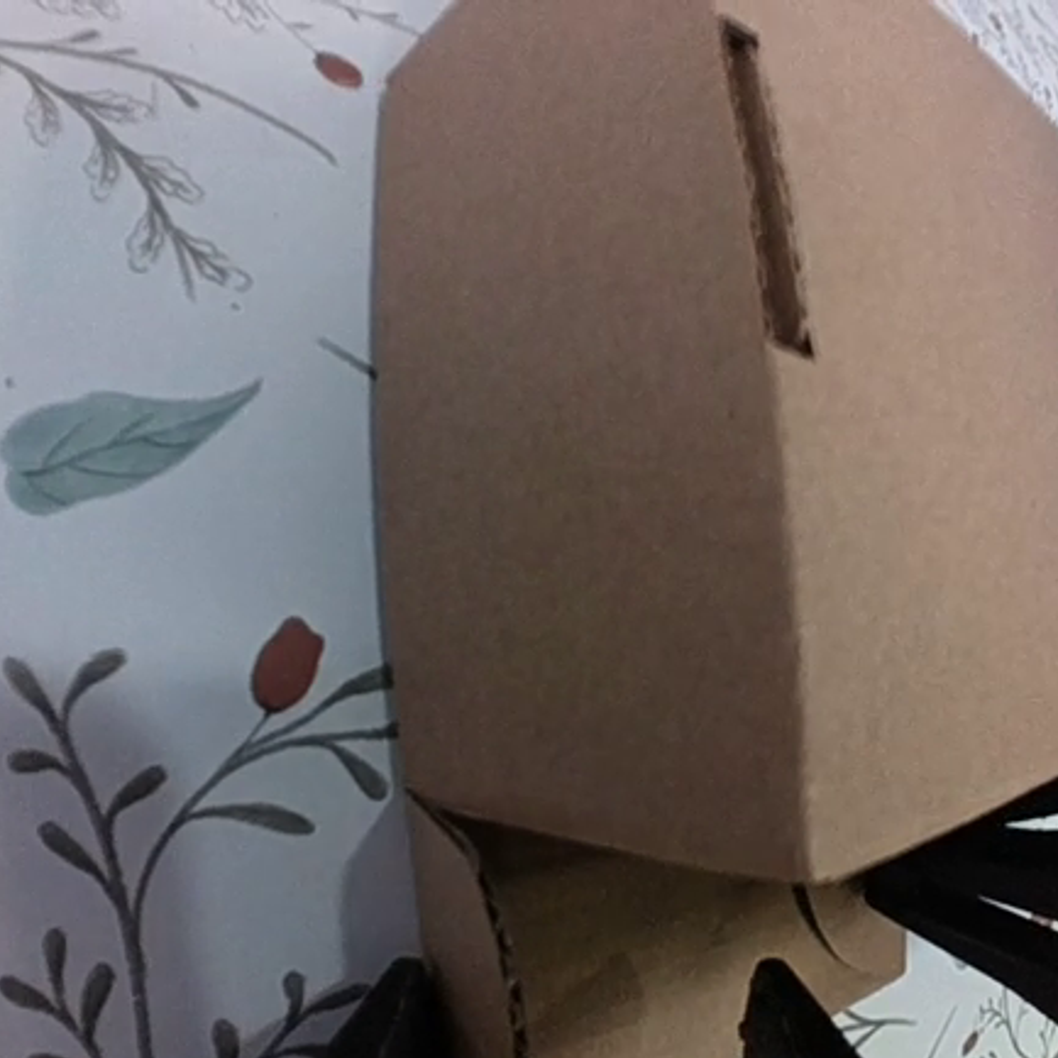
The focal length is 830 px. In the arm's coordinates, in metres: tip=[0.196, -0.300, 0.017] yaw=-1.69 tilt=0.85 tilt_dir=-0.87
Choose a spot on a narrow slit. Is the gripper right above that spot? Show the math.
Narrow slit: pixel (788, 335)
Where the gripper would land: (531, 976)
Offset right in the picture ≈ -0.016 m (as if seen from straight overhead; perspective puts the point's pixel right of the landing spot)
Offset up in the picture ≈ 0.065 m
Picture right, in the arm's axes = (cos(yaw), sin(yaw)) = (cos(-1.69), sin(-1.69)) = (-0.119, -0.993)
Picture up, in the arm's axes = (-sin(yaw), cos(yaw)) = (0.993, -0.119)
Move = offset right × picture right + offset up × picture up = -0.016 × (-0.119, -0.993) + 0.065 × (0.993, -0.119) = (0.066, 0.008) m
Target = tip + move = (0.196, -0.300) + (0.066, 0.008) = (0.262, -0.292) m
Distance to move = √(0.066² + 0.008²) = 0.066 m
Lined up (within 0.02 m)? 0.066 ≥ 0.02, so no
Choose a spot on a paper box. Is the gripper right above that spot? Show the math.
Paper box: pixel (778, 536)
Where the gripper would land: (531, 976)
Offset right in the picture ≈ -0.019 m (as if seen from straight overhead; perspective puts the point's pixel right of the landing spot)
Offset up in the picture ≈ 0.049 m
Picture right, in the arm's axes = (cos(yaw), sin(yaw)) = (cos(-1.69), sin(-1.69)) = (-0.119, -0.993)
Picture up, in the arm's axes = (-sin(yaw), cos(yaw)) = (0.993, -0.119)
Move = offset right × picture right + offset up × picture up = -0.019 × (-0.119, -0.993) + 0.049 × (0.993, -0.119) = (0.051, 0.013) m
Target = tip + move = (0.196, -0.300) + (0.051, 0.013) = (0.247, -0.287) m
Distance to move = √(0.051² + 0.013²) = 0.053 m
Lined up (within 0.02 m)? 0.053 ≥ 0.02, so no
